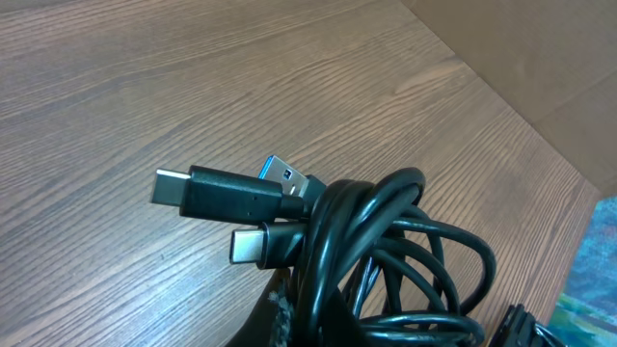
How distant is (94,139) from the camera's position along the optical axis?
374 mm

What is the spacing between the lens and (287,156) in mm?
447

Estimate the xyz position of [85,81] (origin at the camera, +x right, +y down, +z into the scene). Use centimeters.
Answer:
(-29.1, -12.0, 40.3)

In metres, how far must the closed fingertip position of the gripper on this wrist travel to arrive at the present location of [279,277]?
0.014

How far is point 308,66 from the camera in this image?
54.5cm

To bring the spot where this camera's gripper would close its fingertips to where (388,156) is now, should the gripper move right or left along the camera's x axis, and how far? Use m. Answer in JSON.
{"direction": "right", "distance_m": 0.129}

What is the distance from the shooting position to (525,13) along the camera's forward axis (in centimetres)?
60.0

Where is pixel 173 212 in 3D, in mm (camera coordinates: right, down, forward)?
(-159, 45, 364)

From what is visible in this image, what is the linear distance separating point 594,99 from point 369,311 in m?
0.598

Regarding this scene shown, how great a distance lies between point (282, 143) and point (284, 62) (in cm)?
16.6

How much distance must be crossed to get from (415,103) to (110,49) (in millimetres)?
509

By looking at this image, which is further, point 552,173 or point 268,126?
point 552,173

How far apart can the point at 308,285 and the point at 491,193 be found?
1.857 feet

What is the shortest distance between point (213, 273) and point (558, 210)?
0.624m

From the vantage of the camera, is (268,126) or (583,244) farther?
(583,244)

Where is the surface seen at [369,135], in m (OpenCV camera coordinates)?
(0.099, -0.064, 0.517)

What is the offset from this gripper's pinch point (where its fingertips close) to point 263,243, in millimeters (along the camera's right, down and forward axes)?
(-13, -12, 4)

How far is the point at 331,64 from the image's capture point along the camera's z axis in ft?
1.866

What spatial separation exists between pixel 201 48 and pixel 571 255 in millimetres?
712

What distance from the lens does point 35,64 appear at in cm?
39.3

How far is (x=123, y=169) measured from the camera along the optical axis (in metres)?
0.369

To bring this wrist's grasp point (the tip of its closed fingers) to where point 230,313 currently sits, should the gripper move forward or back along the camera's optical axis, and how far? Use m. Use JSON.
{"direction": "forward", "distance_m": 0.240}

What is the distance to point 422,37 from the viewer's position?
27.98 inches

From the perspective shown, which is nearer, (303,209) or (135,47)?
(303,209)

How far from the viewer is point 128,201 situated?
0.353 m

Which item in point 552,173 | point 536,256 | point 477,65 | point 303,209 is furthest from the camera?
point 477,65

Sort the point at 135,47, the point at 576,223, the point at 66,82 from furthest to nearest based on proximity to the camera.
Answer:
the point at 576,223 > the point at 135,47 > the point at 66,82
